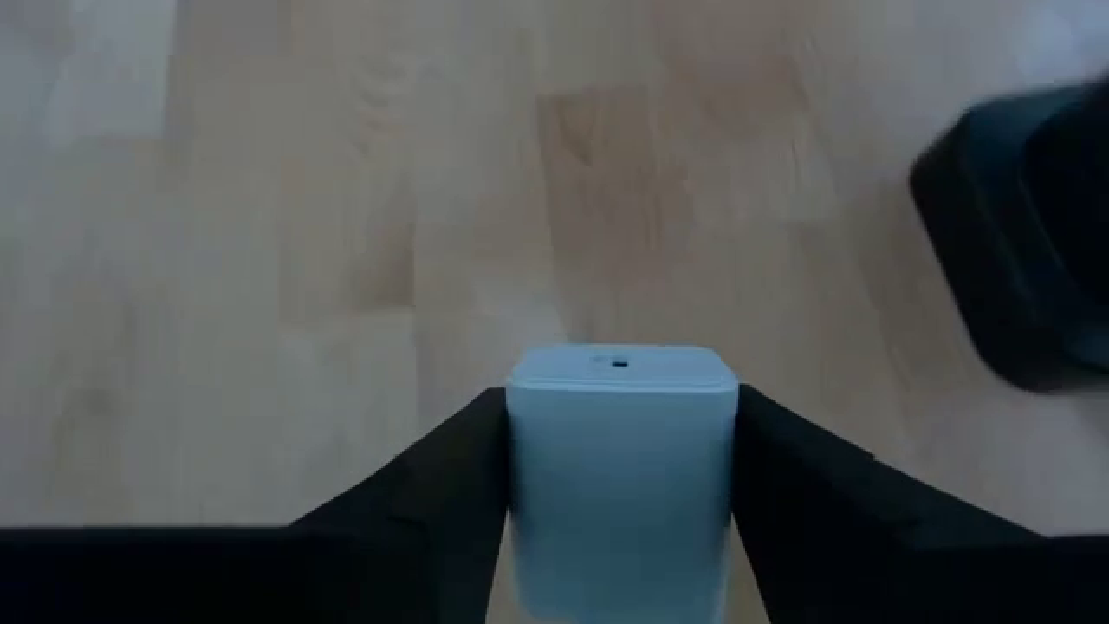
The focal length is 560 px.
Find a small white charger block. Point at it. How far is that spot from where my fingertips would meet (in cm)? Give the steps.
Where the fingertips would meet: at (615, 410), depth: about 10.9 cm
Small white charger block: at (621, 408), depth: about 8.3 cm
Forward = object depth - fingertip depth = 8.3 - 10.9 = -2.6 cm
Right of the fingertips: about -0.2 cm
Down from the fingertips: about -0.5 cm
Straight-line distance = sqrt(forward^2 + right^2 + down^2) = sqrt((-2.6)^2 + (-0.2)^2 + (-0.5)^2) = 2.7 cm
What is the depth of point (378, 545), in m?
0.047
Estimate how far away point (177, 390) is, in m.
0.158
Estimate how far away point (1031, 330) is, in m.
0.134
